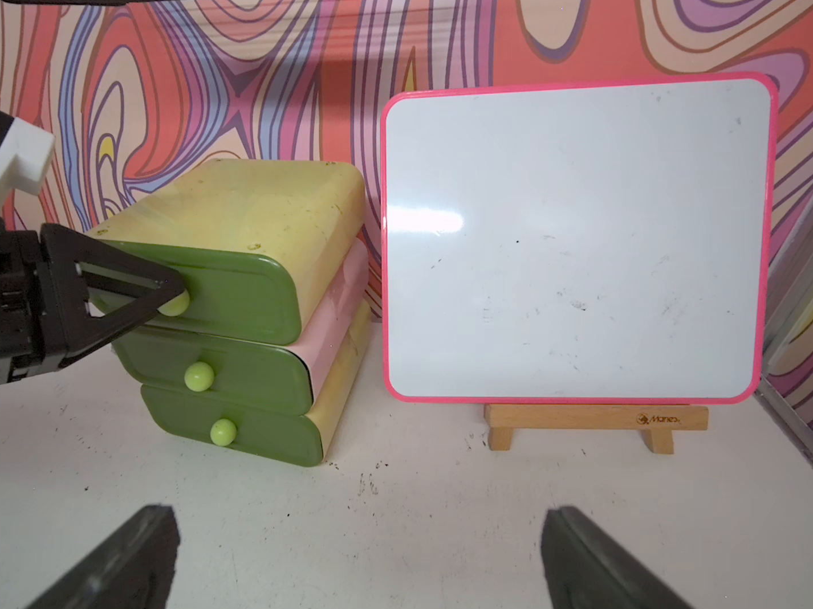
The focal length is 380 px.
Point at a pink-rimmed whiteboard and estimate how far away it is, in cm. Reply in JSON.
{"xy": [577, 236], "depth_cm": 36.0}
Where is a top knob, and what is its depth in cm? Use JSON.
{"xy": [177, 304], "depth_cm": 28.7}
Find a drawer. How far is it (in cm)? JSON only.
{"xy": [264, 207], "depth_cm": 32.2}
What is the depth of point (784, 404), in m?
0.436
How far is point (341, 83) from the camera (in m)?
0.458
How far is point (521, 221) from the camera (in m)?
0.363
